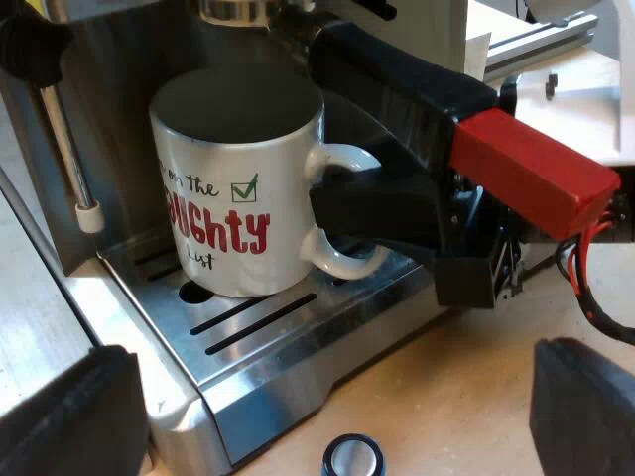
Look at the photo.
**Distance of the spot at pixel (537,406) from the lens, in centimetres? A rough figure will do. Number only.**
12

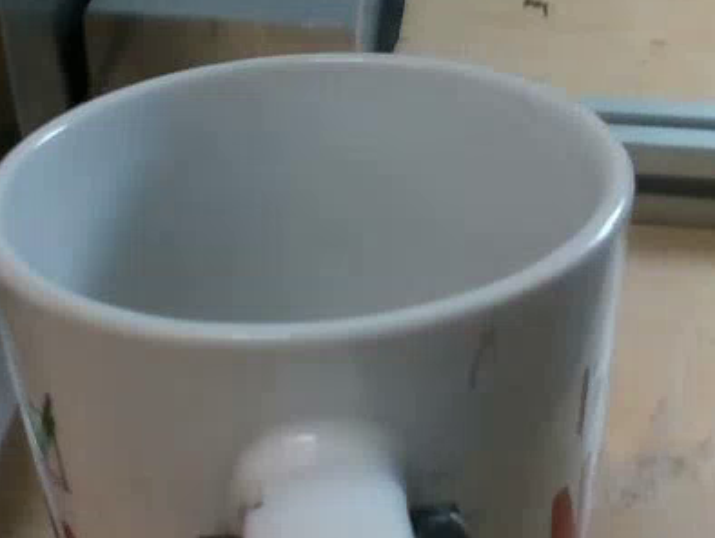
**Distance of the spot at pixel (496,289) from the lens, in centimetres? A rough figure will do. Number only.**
12

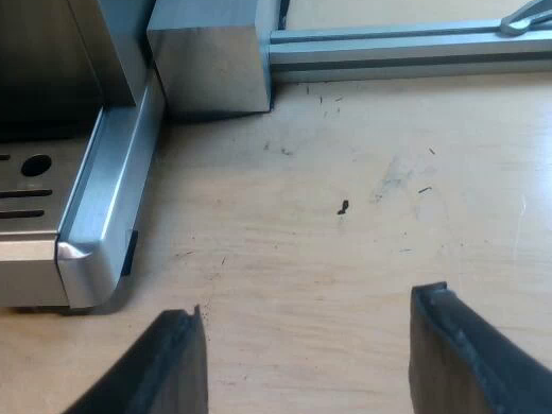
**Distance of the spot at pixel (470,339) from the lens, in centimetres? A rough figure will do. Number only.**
10

